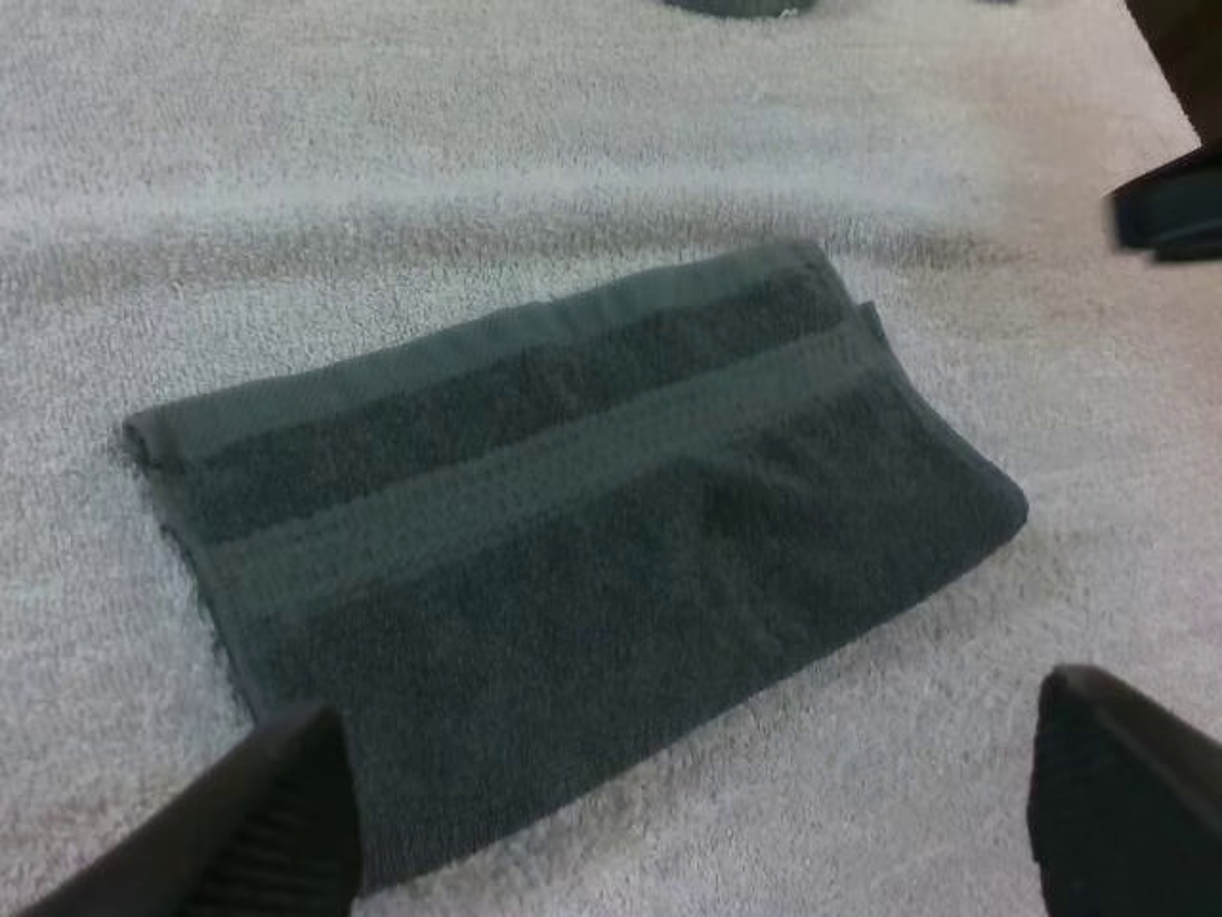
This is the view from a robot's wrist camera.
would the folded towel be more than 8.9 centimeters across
yep
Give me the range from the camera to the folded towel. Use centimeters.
38.1 centimeters
